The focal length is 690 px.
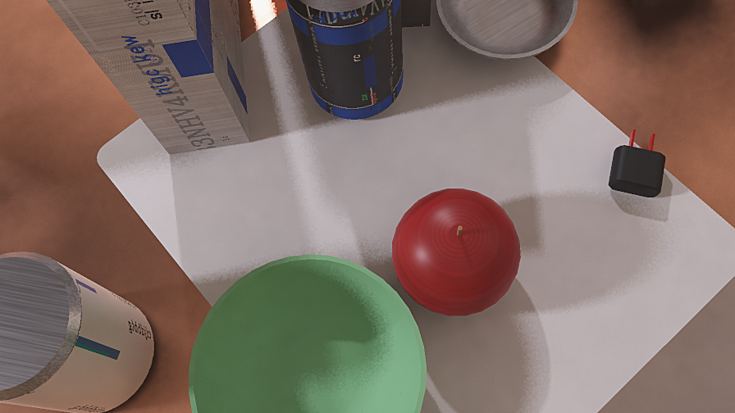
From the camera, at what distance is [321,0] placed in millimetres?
360

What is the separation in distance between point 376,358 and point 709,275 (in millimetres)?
216

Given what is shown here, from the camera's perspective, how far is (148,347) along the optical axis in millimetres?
425

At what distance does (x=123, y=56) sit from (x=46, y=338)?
152 millimetres

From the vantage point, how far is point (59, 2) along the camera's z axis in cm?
32.5

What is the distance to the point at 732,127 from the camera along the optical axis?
465 mm

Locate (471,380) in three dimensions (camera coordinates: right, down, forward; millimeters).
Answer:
(63, 106, 418)

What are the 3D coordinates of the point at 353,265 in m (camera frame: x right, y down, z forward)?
(-0.008, 0.035, 0.407)

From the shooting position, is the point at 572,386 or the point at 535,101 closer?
the point at 572,386

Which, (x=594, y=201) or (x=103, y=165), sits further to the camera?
(x=103, y=165)

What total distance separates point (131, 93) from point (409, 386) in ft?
0.774

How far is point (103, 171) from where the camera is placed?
19.04 inches

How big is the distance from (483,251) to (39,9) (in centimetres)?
40.0

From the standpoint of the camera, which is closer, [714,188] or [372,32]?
[372,32]

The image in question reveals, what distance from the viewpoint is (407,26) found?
0.507m

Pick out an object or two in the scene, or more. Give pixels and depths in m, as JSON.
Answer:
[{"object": "can", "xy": [67, 338], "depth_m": 0.332}, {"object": "plug", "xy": [637, 169], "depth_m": 0.442}]

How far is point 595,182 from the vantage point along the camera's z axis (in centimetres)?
45.7

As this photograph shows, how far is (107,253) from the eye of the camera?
1.516 ft
